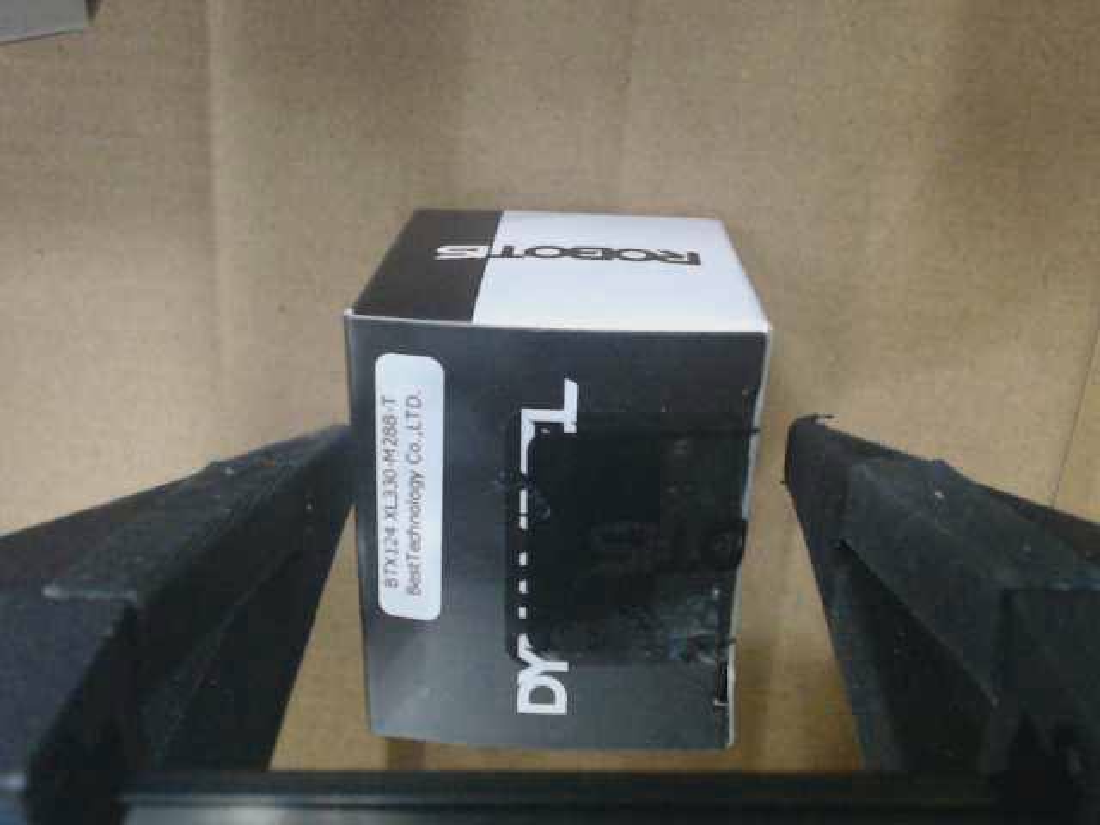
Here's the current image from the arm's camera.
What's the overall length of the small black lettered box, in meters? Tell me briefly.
Roughly 0.076 m.

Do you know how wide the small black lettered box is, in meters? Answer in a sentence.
That'd be about 0.046 m.

